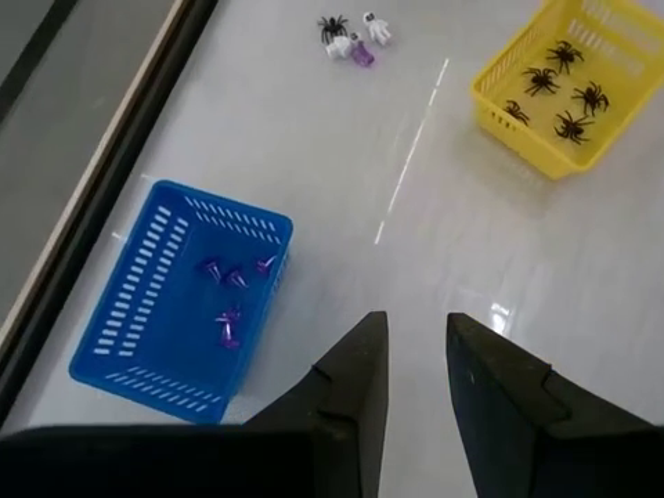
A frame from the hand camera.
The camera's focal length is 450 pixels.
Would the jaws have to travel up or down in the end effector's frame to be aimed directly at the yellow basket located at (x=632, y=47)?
up

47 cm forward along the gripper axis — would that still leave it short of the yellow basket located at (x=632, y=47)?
no

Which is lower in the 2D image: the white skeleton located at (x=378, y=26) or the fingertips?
the fingertips

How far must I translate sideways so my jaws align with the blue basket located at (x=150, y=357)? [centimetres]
19.1 cm to the left

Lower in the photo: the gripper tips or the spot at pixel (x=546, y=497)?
the spot at pixel (x=546, y=497)

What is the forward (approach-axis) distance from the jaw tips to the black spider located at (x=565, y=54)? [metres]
roughly 0.351 m

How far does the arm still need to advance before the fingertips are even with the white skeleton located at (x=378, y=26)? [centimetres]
roughly 36.6 cm

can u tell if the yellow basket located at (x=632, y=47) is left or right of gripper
right

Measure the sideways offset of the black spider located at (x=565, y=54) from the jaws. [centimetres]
16.1 cm to the right

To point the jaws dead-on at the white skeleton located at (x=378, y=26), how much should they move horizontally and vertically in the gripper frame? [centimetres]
1.1 cm to the left, 11.2 cm up

